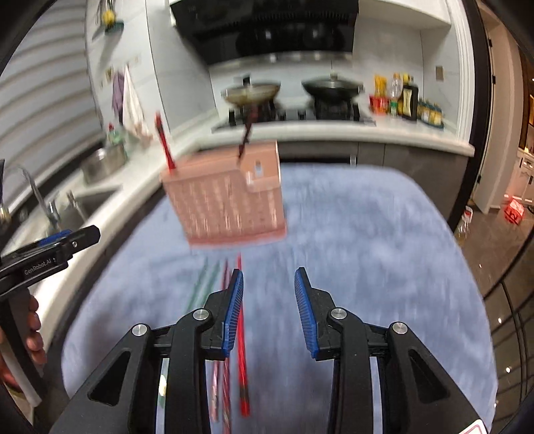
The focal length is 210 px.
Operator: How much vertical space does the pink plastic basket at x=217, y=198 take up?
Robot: It's 5.6 inches tall.
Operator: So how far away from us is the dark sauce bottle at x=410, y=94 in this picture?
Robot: The dark sauce bottle at x=410, y=94 sits about 28.8 inches away.
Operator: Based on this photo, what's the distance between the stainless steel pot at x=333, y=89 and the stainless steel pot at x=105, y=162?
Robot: I get 41.8 inches.
